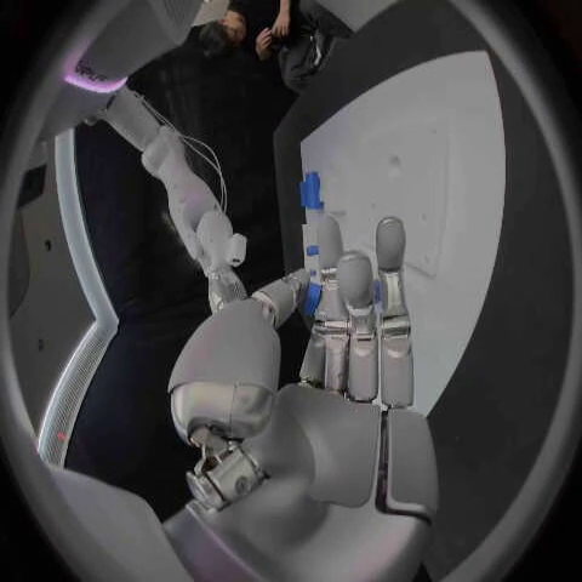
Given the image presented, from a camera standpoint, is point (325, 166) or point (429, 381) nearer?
point (429, 381)

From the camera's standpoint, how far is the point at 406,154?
0.375ft

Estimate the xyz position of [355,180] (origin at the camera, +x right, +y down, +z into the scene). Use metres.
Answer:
(0.086, -0.123, 0.199)

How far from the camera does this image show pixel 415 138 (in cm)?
10.0

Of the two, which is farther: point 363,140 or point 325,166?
point 325,166

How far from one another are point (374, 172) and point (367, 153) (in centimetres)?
2.3

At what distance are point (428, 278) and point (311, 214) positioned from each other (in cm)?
30.7

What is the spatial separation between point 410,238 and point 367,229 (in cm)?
6.9

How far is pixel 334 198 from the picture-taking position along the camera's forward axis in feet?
0.84

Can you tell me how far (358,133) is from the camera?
0.546 feet

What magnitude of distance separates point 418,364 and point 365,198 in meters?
0.18

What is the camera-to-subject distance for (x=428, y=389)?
13.8 cm

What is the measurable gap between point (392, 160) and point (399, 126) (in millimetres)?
31

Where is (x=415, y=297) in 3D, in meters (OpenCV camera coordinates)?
(0.132, 0.006, 0.149)

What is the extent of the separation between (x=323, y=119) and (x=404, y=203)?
21.0 cm

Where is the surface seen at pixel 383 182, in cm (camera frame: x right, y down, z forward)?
(10.1, -9.7, 15.3)

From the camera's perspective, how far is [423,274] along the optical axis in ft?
0.44

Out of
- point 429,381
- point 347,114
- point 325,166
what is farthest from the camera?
point 325,166

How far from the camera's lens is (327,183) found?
0.27m

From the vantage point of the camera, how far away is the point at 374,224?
0.610 feet

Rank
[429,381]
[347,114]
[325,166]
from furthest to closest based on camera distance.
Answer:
1. [325,166]
2. [347,114]
3. [429,381]

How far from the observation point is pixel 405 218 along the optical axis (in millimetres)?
138
